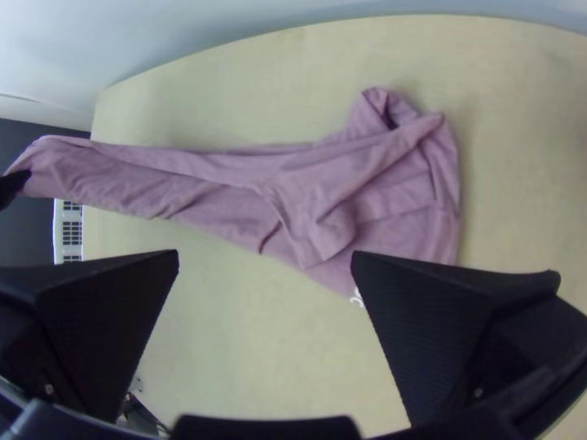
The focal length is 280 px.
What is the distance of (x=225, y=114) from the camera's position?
33.2 cm

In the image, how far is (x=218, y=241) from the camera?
13.53 inches

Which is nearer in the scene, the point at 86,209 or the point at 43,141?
the point at 43,141

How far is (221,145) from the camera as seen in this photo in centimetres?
33.6

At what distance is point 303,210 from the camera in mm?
267

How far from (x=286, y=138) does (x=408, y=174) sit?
13.5 centimetres

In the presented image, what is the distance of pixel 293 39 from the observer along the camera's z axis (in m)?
0.279

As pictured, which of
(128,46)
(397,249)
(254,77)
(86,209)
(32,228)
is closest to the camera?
(397,249)

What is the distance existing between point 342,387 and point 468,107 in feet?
0.998

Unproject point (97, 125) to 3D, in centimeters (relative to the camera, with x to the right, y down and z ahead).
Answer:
(-49.5, -22.9, 55.1)

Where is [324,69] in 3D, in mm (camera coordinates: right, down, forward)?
(36, -156, 263)

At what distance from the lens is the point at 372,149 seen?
0.226 metres

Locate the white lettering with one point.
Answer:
[358, 297]

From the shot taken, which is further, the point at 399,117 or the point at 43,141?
the point at 43,141

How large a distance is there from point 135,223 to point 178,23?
0.347 m

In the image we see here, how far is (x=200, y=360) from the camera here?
0.376m

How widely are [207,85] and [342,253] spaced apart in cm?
28.8

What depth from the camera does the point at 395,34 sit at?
8.78 inches
